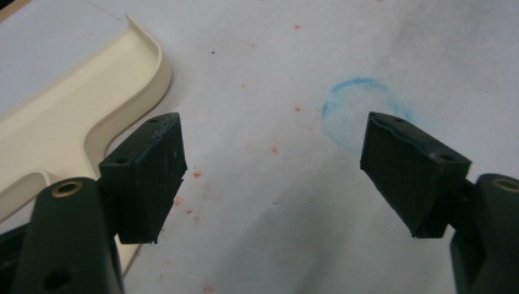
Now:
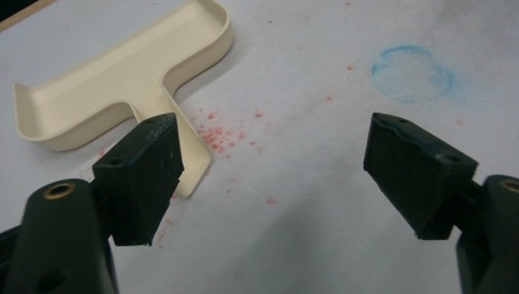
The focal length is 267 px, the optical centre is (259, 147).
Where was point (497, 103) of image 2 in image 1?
[459, 150]
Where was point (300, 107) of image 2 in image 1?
[242, 162]
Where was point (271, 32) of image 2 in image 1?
[213, 65]
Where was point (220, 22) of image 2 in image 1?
[158, 57]
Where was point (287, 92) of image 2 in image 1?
[228, 143]
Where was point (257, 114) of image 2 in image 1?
[195, 173]
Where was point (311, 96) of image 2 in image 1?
[255, 147]
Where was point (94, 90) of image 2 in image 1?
[20, 145]
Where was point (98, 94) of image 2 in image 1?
[23, 152]
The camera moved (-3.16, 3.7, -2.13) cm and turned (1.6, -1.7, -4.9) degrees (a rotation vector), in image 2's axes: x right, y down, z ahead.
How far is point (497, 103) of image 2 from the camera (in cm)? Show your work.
In image 1: (459, 150)
Lens distortion: small
Corrected for the turn = (459, 150) rotated by (-1.6, 1.7, 4.9) degrees = (471, 175)
Disparity in y = 175 - 103 = 72 px
Pixels from centre = 175 - 147 = 28 px
Depth = (focal length * move down - pixels from centre * move ahead) / disparity = (267 * 3.7 - 28 * (-2.13)) / 72 = (987.9 - (-59.64)) / 72 = 1047.54 / 72 = 14.5 cm
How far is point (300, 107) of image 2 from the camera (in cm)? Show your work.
In image 1: (242, 162)
Lens distortion: small
Corrected for the turn = (242, 162) rotated by (-1.6, 1.7, 4.9) degrees = (248, 168)
Disparity in y = 168 - 107 = 61 px
Pixels from centre = 168 - 147 = 21 px
Depth = (focal length * move down - pixels from centre * move ahead) / disparity = (267 * 3.7 - 21 * (-2.13)) / 61 = (987.9 - (-44.73)) / 61 = 1032.63 / 61 = 16.9 cm
